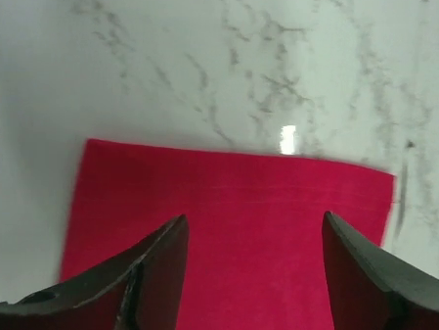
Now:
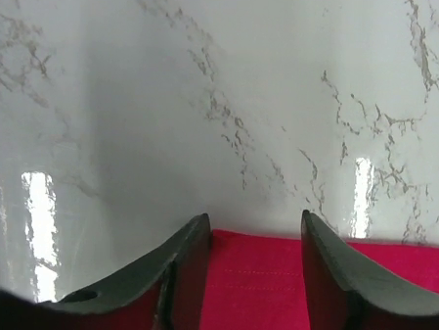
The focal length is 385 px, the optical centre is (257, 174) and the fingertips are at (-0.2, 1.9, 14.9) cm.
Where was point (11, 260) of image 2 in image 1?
out of view
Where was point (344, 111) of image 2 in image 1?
[232, 14]
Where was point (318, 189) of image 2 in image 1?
[209, 98]
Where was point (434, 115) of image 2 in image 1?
[325, 26]
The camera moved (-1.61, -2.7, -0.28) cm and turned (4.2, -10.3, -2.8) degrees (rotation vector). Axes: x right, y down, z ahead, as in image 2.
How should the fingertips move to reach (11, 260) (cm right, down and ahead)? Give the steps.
Same point in image 1: out of view, so can't triangulate
Depth by eye ~ 13.3 cm
Right of the camera = (x - centre x) * depth / focal length = (11 - 257) * 13.3 / 385 = -8.5 cm
Down from the camera = (y - centre y) * depth / focal length = (260 - 174) * 13.3 / 385 = 3.0 cm
Offset = (right, down, depth) - fingertips = (-8.5, 3.0, 13.3) - (-0.2, 1.9, 14.9) = (-8.3, 1.1, -1.6) cm
Is that point where the fingertips would close? no
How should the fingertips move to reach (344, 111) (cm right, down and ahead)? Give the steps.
Same point in image 1: (232, 14)
Lens distortion: small
Without the rotation = (232, 14) rotated by (-4.2, 10.3, 2.8) degrees = (308, 46)
Shift in y = 46 - 111 = -65 px
Pixels from centre = 46 - 174 = -128 px
Depth = (focal length * move down - pixels from centre * move ahead) / shift = (385 * (-2.7) - (-128) * (-0.28)) / (-65) = (-1039.5 - 35.84) / (-65) = -1075.34 / (-65) = 16.5 cm
Right of the camera = (x - centre x) * depth / focal length = (344 - 257) * 16.5 / 385 = 3.7 cm
Down from the camera = (y - centre y) * depth / focal length = (111 - 174) * 16.5 / 385 = -2.7 cm
Offset = (right, down, depth) - fingertips = (3.7, -2.7, 16.5) - (-0.2, 1.9, 14.9) = (3.9, -4.6, 1.6) cm
Is that point where the fingertips would close? no
